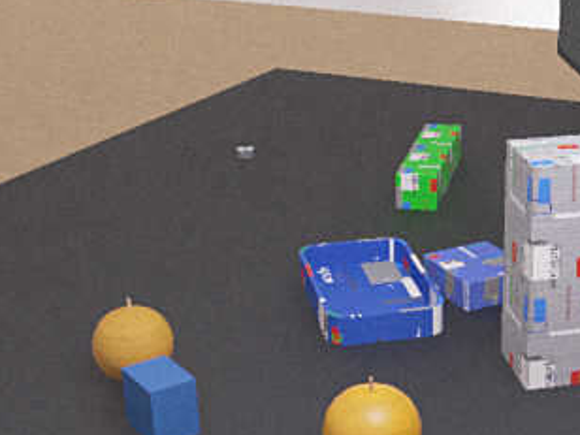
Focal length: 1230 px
- foreground pick, the block at (161, 402) vs the box at (428, 168): the block
- camera depth of the surface at (347, 422): 84cm
- camera range to the surface at (255, 418): 95cm
- distance from the box at (428, 168) to the block at (161, 402): 57cm
- the surface at (208, 388) observed depth: 100cm
